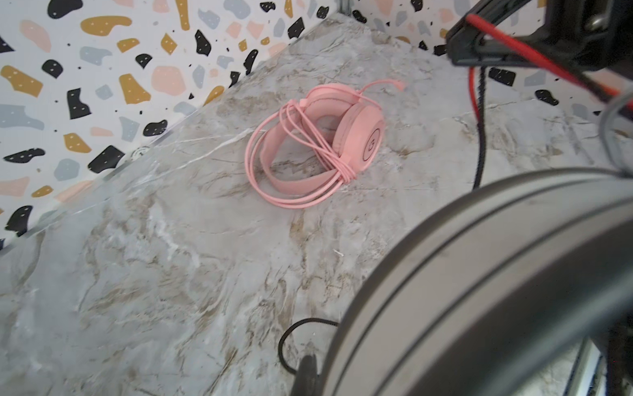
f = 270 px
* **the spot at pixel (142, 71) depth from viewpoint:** 50.3 centimeters.
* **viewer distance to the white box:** Not in the image.
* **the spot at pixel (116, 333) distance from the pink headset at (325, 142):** 37.7 centimeters.
